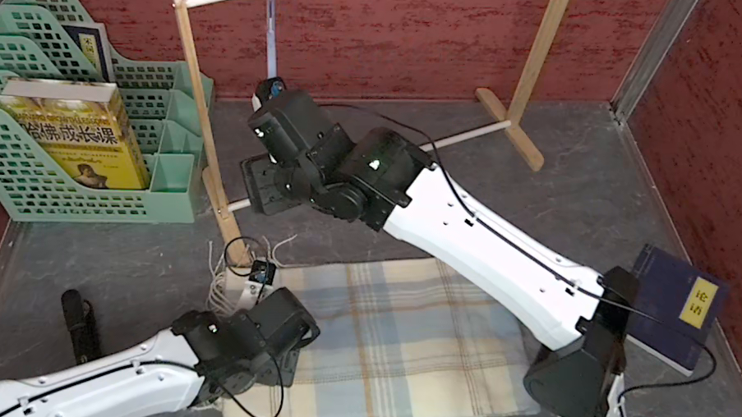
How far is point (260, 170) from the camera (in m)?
0.667
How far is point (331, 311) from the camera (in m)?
0.924
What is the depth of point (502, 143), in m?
1.173
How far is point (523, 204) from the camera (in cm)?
108.2
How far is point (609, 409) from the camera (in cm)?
55.3
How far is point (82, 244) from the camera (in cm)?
101.9
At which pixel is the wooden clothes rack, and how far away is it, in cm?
(517, 126), 117.9 cm
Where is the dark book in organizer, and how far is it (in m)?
(91, 39), 1.104 m
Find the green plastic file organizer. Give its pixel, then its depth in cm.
(57, 126), 89.6 cm
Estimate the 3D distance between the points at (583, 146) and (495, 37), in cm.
28.0
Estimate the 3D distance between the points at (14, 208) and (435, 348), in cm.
73.7
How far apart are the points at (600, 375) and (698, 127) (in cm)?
70.4
